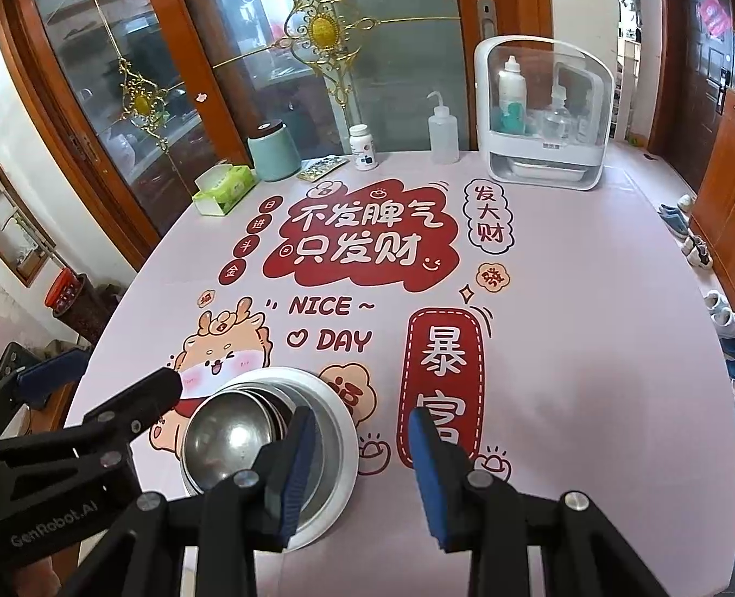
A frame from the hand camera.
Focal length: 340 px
the spot at pixel (214, 350) distance to camera	46.1 cm.
lens-to-spot at pixel (299, 74) distance	66.1 cm.
the spot at pixel (221, 218) depth from viewpoint	71.1 cm.
measured depth of the spot at pixel (315, 205)	65.5 cm.
